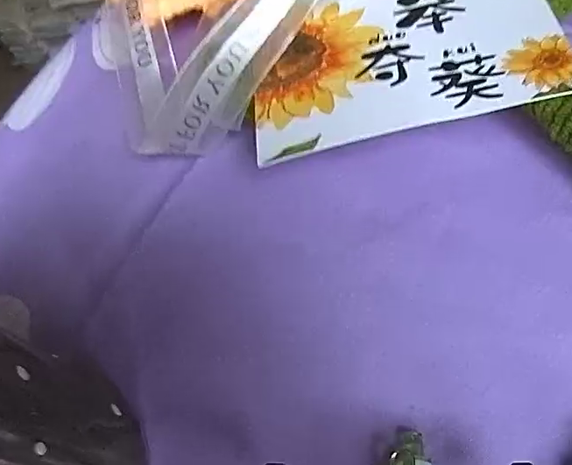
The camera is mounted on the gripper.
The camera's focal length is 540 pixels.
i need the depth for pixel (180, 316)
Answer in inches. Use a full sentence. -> From the lens, pixel (180, 316) is about 7.1 in away.
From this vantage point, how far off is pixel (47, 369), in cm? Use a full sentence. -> The z-distance from the camera to pixel (47, 369) is 13.6 cm.
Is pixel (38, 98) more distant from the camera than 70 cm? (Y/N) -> N
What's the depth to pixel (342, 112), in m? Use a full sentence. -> Relative to the camera, pixel (342, 112) sits at a depth of 0.171 m.
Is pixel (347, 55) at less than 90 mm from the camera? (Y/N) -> N
